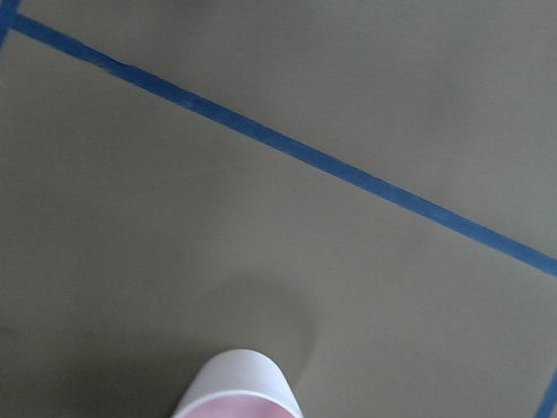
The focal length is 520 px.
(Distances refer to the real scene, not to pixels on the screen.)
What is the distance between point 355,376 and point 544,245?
0.146 meters

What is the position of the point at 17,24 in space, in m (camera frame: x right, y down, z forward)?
(-0.148, -0.105, 0.301)

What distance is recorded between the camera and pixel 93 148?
0.310 m

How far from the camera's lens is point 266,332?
1.067 ft

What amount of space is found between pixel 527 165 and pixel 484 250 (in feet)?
0.195

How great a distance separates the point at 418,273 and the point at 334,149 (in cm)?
9.4

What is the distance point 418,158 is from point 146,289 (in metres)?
0.184

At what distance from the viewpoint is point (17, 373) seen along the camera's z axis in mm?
321

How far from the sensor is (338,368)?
1.081ft

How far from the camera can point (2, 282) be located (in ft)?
1.036

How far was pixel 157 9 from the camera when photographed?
30.3cm

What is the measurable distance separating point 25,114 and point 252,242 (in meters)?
0.151

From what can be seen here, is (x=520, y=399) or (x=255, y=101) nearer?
(x=255, y=101)

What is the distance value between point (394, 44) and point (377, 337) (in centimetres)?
18.1

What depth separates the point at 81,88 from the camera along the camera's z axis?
0.306 m

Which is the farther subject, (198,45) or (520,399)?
(520,399)

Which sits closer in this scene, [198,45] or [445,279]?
[198,45]

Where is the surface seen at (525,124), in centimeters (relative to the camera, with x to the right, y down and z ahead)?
(15.3, -5.2, 31.8)

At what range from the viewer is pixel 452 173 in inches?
12.57

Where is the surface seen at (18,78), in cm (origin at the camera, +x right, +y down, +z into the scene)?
(-14.9, -7.5, 30.5)

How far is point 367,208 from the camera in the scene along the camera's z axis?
12.60 inches
